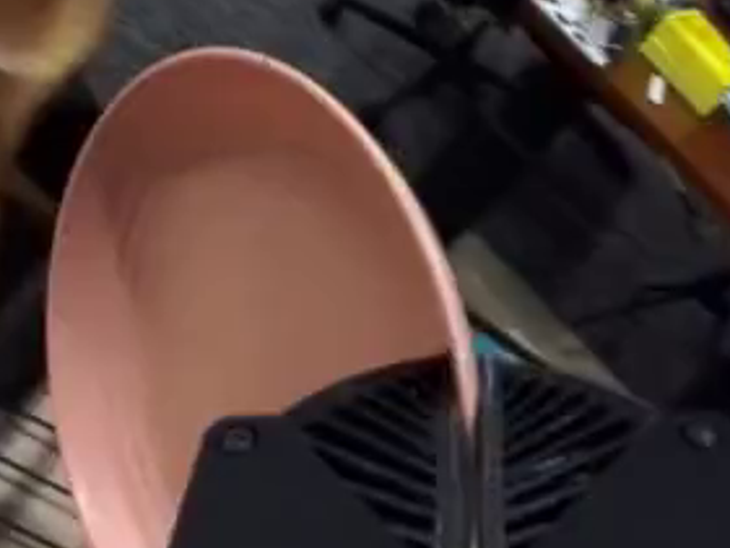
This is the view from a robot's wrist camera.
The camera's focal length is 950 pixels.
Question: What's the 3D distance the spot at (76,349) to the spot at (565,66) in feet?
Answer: 4.0

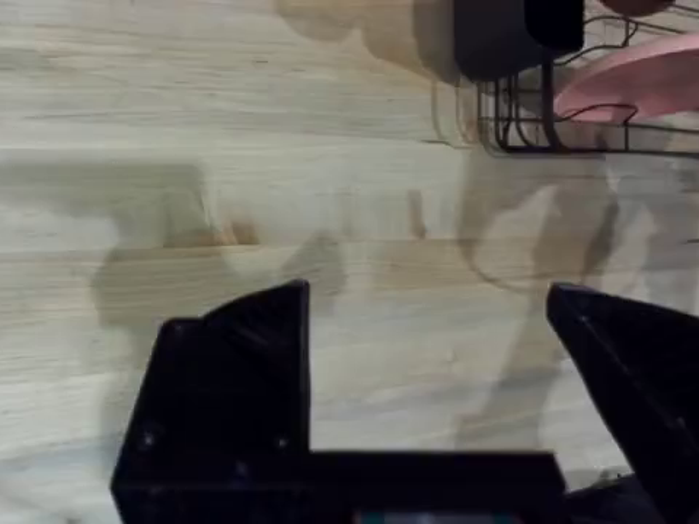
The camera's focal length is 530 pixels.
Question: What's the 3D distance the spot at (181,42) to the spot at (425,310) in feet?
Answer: 1.0

